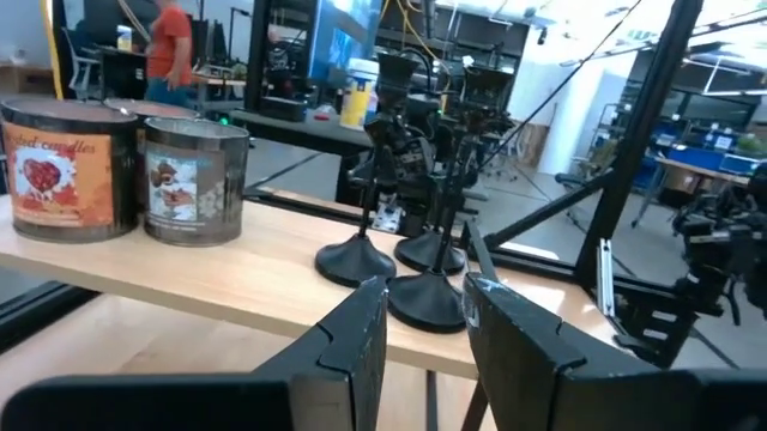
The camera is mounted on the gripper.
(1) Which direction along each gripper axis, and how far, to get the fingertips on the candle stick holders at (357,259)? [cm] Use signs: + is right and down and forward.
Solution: [-3, 8, 18]
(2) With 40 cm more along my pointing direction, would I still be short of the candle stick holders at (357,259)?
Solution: no
